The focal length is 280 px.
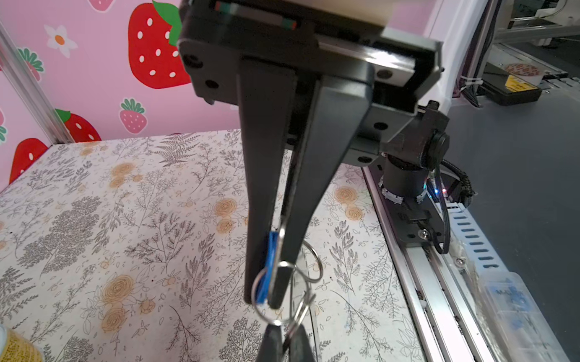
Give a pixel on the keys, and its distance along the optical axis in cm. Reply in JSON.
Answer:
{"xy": [270, 262], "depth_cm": 9.3}

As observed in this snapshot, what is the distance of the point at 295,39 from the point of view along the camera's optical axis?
0.327 feet

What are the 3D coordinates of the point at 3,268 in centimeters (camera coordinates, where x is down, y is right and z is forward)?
(12.2, -43.0, 41.5)

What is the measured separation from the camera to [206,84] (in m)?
0.120

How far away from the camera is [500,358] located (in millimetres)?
284

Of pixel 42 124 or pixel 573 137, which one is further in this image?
pixel 42 124

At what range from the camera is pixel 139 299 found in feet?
1.184

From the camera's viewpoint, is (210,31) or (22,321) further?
(22,321)

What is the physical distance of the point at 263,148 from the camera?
0.322ft

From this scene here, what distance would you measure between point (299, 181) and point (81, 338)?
0.383 meters

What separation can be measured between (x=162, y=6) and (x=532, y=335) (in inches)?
29.04

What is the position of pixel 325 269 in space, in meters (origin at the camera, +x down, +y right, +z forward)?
(0.110, 0.046, 0.372)

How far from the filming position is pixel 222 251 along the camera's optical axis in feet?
1.335

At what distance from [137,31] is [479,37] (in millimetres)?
722

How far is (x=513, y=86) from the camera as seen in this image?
635 mm

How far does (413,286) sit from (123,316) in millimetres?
360

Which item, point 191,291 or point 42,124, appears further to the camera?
point 42,124

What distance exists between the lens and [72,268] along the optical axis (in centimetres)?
40.5
